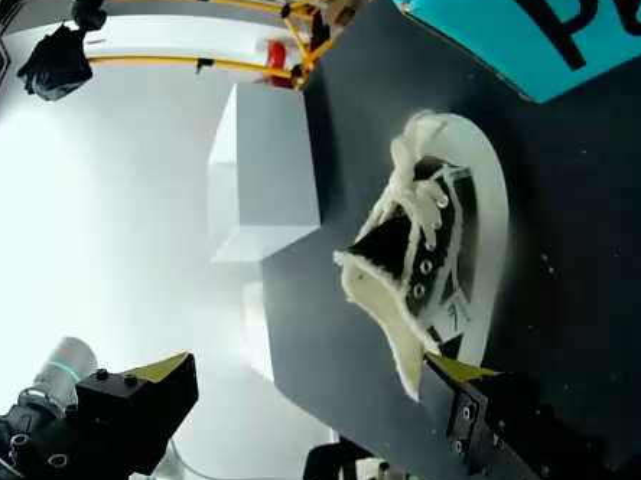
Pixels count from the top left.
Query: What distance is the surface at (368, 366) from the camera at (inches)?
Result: 15.8 inches
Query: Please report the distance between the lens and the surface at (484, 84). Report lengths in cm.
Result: 22.8 centimetres
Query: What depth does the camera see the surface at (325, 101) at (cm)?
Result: 49.6 centimetres
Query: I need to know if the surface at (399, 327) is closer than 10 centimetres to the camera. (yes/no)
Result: No
